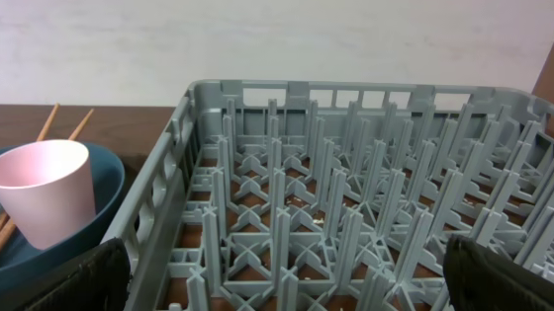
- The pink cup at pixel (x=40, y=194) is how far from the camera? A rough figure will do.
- around 25cm
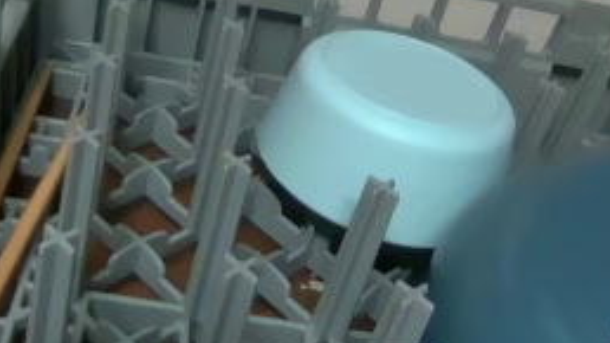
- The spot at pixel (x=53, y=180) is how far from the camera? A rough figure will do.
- around 33cm
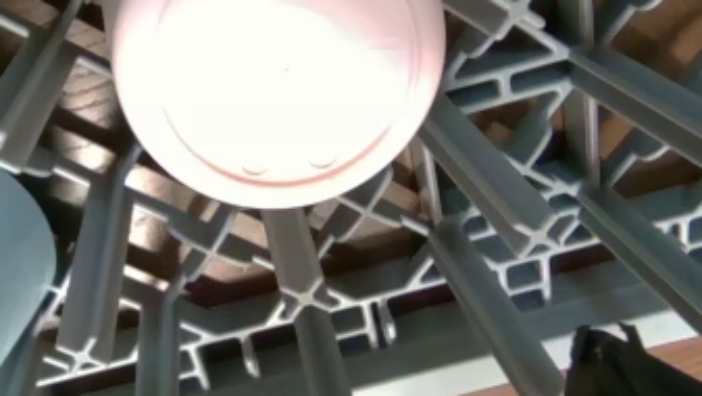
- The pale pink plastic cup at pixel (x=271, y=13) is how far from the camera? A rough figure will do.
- around 11cm
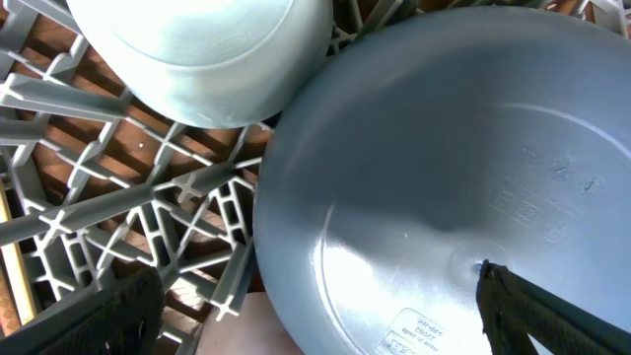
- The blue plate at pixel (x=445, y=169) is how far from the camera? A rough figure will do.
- around 11cm
